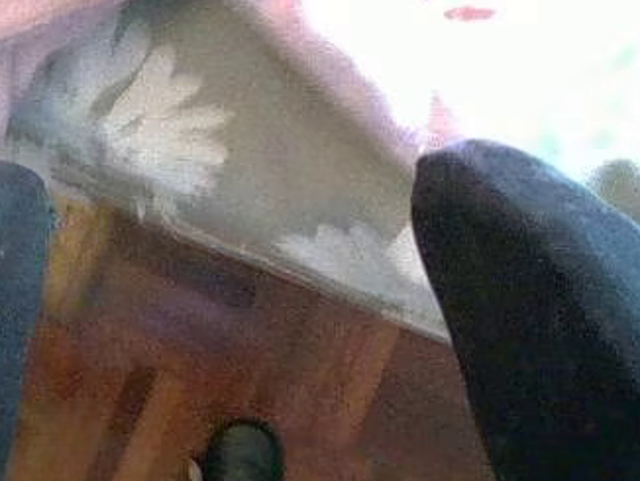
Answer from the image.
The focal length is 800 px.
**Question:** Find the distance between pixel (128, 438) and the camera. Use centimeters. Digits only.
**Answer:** 68.8

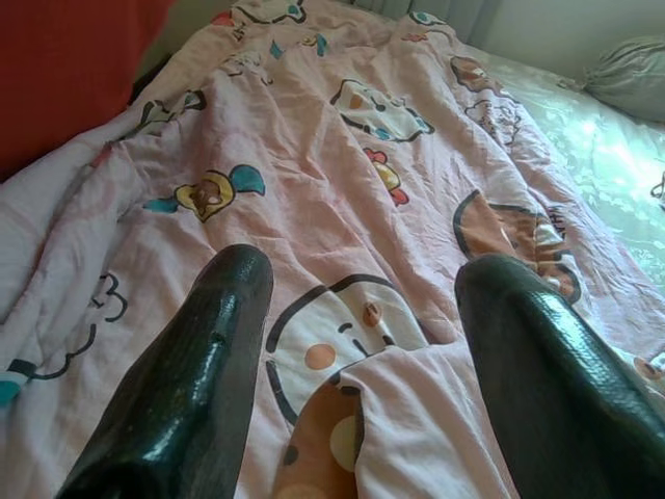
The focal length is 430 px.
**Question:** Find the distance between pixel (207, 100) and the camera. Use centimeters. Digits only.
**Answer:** 57.8

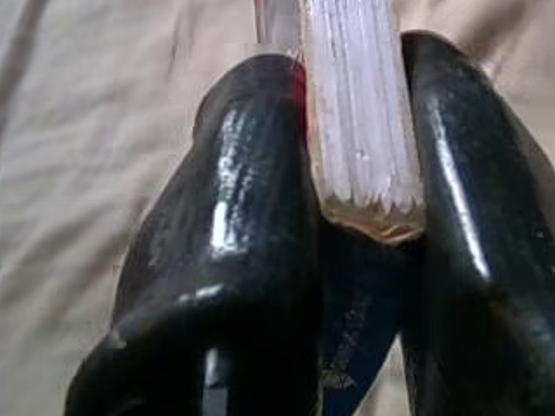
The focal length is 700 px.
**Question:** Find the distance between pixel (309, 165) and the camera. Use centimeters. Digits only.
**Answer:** 6.5

